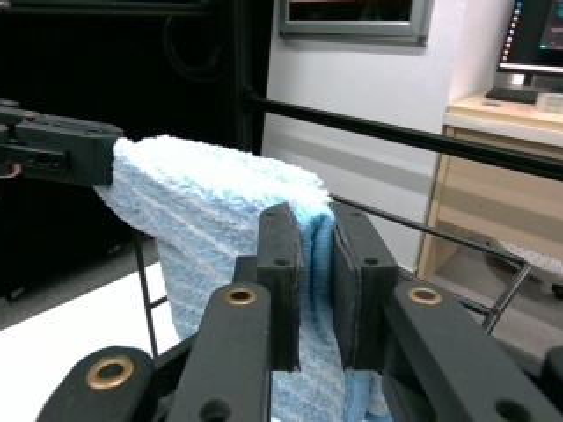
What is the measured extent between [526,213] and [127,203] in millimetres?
1346

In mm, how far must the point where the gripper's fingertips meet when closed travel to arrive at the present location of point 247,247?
24

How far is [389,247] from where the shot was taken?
1.58 metres

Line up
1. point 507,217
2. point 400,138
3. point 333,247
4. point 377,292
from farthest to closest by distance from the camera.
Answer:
point 507,217
point 400,138
point 333,247
point 377,292

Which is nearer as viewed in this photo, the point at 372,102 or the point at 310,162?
the point at 372,102

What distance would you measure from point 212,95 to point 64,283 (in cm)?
98.9

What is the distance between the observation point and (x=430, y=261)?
5.043ft

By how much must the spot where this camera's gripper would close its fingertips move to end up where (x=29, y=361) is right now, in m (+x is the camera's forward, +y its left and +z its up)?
(0.339, 0.310, -0.174)

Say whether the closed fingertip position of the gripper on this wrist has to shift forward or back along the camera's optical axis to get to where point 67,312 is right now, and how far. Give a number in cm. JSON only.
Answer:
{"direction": "forward", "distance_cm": 41.4}

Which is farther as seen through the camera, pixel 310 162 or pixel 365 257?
pixel 310 162

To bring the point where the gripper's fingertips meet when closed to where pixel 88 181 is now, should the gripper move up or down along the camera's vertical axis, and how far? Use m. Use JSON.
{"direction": "up", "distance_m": 0.020}

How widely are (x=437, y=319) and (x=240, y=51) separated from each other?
4.715 ft

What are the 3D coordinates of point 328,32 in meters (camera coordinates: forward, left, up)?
(1.407, -0.172, 0.659)

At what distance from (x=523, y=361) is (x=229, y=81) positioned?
4.778ft

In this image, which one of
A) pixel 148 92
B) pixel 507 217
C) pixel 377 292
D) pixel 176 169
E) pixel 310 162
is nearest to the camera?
pixel 377 292

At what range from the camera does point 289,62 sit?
1.59m

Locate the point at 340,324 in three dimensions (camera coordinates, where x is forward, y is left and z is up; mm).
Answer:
(88, -13, -26)

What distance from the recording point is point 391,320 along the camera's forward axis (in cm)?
7.0

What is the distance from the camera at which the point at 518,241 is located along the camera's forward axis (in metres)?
1.26

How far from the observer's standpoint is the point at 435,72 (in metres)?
1.22

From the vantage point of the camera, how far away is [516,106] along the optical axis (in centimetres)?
122.8

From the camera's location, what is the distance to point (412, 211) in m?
1.45

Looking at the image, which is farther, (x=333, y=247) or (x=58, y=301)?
(x=58, y=301)

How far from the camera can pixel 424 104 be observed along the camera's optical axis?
127.5cm

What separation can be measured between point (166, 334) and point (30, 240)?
3.951 ft

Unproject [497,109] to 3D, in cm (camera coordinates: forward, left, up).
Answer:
(118.5, -66.8, 31.4)

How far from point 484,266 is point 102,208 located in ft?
5.47
